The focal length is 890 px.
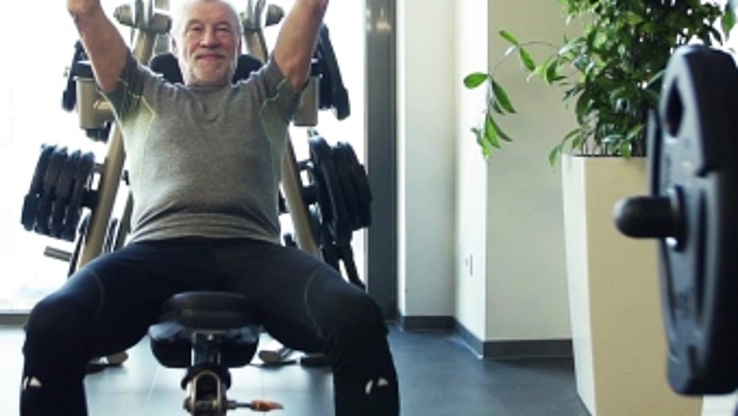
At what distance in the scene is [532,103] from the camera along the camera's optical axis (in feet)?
9.12

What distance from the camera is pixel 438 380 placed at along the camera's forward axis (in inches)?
106

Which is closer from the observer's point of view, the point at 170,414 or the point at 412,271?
the point at 170,414

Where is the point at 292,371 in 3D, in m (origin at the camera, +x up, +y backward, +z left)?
(-0.51, -2.80, 0.24)

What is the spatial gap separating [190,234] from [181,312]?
33cm

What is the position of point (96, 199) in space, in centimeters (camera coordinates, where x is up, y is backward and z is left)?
(2, -223, 69)

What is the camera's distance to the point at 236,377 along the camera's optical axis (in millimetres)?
2698

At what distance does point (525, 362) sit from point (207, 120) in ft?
4.82

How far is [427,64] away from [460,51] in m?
0.14

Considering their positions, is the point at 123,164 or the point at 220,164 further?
the point at 123,164

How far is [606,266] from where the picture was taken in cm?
223

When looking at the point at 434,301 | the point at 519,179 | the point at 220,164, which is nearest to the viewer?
the point at 220,164

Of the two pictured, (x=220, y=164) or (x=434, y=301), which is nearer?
(x=220, y=164)

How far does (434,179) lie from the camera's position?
3264 mm

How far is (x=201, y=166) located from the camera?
1820 mm

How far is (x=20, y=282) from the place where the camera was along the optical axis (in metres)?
3.49

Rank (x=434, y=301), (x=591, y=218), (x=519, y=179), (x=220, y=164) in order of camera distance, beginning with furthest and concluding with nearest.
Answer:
1. (x=434, y=301)
2. (x=519, y=179)
3. (x=591, y=218)
4. (x=220, y=164)

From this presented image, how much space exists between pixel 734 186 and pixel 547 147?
2110 millimetres

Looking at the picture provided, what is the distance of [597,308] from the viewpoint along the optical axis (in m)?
2.26

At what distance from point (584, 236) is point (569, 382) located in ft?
2.03

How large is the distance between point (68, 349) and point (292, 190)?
96cm

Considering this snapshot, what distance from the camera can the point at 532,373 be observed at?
2.76 meters

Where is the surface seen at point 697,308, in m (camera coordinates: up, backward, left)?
(-0.08, -0.79, -0.28)
